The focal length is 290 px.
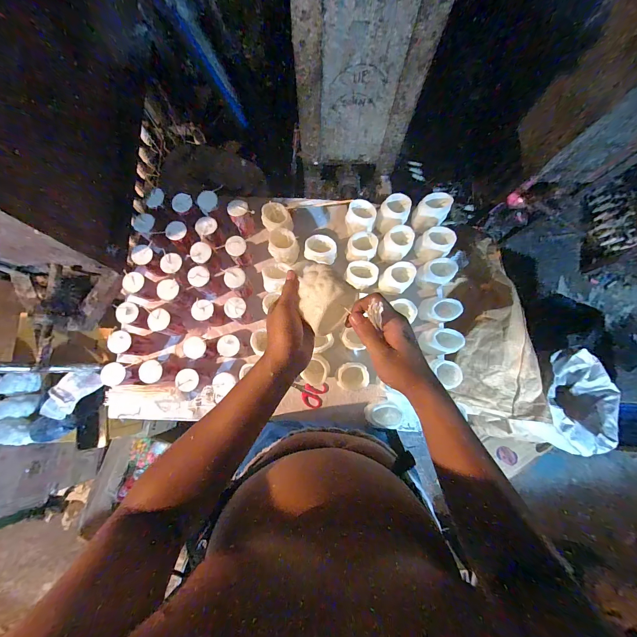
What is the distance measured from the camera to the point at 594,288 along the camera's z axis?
1423 millimetres

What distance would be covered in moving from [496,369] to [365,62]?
77.5 cm

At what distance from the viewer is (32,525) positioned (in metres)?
1.197

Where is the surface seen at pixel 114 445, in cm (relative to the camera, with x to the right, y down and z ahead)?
(-78.4, 48.8, 112.6)

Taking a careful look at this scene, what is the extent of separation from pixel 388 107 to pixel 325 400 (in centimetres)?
67.7

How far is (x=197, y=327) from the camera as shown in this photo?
2.435ft

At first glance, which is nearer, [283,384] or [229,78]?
[283,384]

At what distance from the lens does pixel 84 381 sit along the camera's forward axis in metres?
0.703

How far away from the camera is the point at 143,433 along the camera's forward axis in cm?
100.2

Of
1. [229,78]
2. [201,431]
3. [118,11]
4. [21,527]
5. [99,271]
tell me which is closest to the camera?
[201,431]

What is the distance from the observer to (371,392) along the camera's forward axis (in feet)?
2.427

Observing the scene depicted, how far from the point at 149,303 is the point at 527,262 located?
5.070 ft

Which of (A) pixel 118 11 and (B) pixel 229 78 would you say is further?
(B) pixel 229 78

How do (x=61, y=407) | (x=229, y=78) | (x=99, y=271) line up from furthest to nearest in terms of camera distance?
(x=229, y=78) → (x=99, y=271) → (x=61, y=407)

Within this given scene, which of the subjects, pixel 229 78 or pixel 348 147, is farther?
pixel 229 78

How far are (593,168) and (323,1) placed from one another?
0.838m

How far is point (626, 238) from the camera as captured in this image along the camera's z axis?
1.300 m

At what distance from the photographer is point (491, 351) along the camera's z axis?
2.662 ft

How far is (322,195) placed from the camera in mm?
836

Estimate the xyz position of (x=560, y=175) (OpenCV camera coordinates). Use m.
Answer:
(0.691, -0.407, 0.834)

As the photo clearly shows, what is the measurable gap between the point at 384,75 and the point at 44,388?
1028 millimetres

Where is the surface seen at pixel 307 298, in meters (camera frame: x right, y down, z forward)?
(-0.015, -0.027, 0.391)

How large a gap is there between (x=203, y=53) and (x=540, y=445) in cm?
177.8
